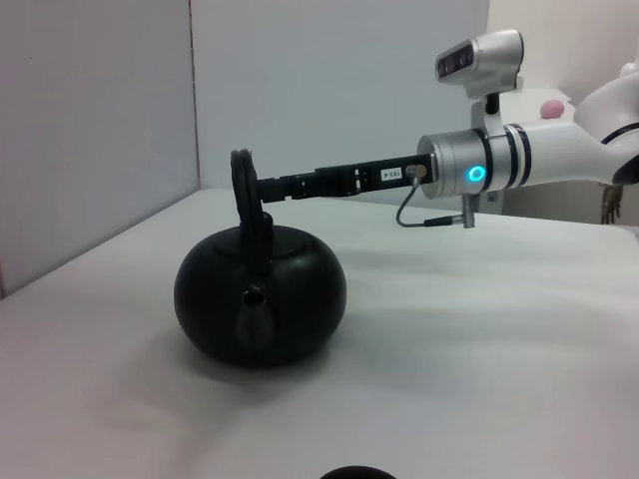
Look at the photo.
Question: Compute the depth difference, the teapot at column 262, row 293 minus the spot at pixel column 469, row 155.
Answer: -10.5 cm

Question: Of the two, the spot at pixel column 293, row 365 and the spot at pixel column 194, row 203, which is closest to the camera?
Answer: the spot at pixel column 293, row 365

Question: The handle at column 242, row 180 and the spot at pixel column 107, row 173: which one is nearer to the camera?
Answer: the handle at column 242, row 180

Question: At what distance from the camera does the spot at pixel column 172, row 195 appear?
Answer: 86.1 cm

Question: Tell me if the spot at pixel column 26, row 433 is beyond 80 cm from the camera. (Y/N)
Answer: N

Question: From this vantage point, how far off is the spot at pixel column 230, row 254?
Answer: 43.9 cm

